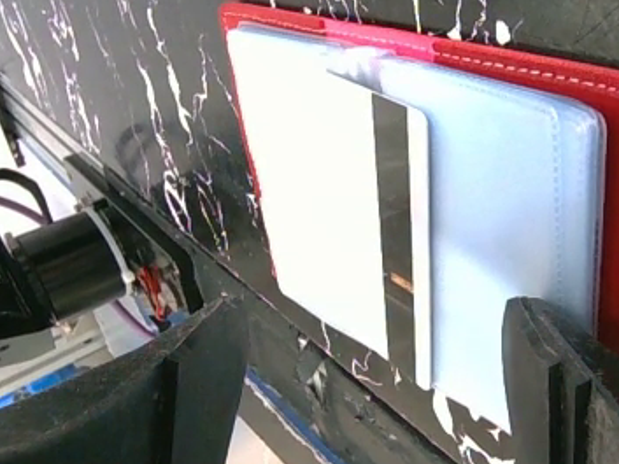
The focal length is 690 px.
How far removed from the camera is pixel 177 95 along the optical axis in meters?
0.30

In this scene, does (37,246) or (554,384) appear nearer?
(554,384)

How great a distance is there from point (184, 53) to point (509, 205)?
0.18 metres

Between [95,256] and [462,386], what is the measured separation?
318mm

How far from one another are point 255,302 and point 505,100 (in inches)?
8.78

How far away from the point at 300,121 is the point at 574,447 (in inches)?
4.99

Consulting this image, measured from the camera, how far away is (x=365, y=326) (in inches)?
8.29

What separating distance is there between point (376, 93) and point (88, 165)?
1.253 feet

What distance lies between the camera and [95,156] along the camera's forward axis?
1.561 feet

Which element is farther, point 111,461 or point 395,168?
point 395,168

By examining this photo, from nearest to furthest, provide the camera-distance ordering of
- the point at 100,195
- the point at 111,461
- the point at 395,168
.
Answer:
the point at 111,461 < the point at 395,168 < the point at 100,195

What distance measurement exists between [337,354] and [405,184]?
0.12 metres

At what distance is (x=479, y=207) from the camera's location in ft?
0.48

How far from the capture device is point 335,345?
0.875ft

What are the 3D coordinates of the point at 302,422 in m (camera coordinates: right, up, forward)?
(-0.003, -0.095, 0.346)

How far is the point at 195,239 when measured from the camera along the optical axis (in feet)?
1.19

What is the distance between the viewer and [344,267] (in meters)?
0.21

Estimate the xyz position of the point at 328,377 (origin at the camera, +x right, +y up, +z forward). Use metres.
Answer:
(0.009, -0.061, 0.293)

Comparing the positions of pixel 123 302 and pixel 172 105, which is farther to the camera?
pixel 123 302

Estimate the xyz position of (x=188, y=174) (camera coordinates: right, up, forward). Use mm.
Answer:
(-55, 27, 332)

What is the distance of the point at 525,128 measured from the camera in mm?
126

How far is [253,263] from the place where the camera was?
1.003 feet

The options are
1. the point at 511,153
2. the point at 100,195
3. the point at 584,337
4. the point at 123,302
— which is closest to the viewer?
the point at 584,337
